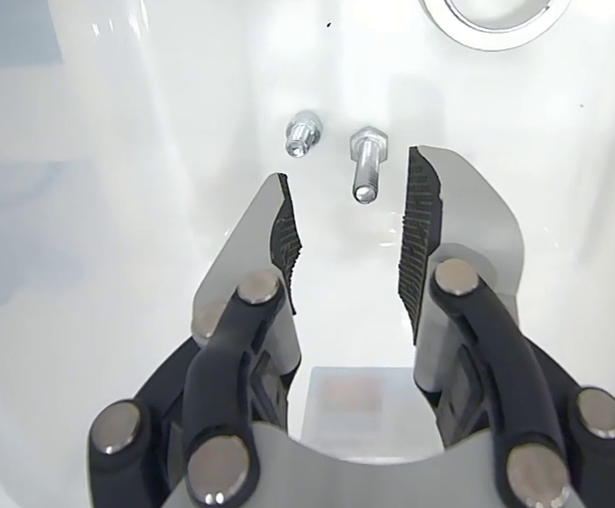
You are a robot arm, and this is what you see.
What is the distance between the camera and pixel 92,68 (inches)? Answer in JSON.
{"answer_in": 6.0}
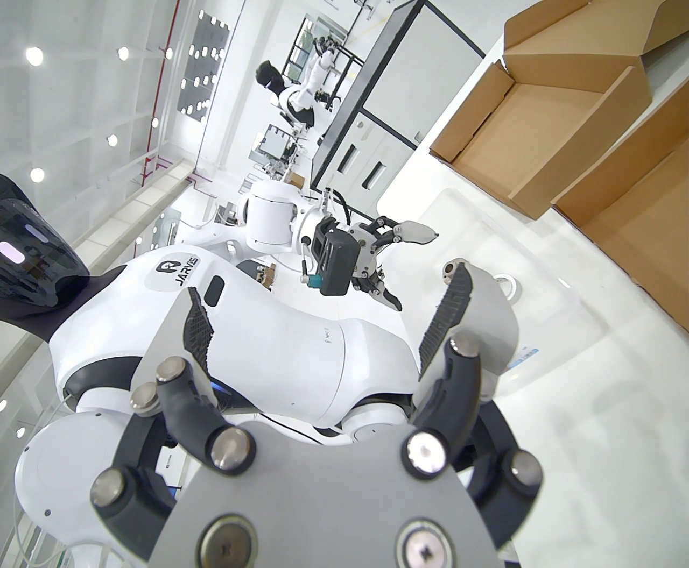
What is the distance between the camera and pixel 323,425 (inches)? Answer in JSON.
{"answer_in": 19.0}
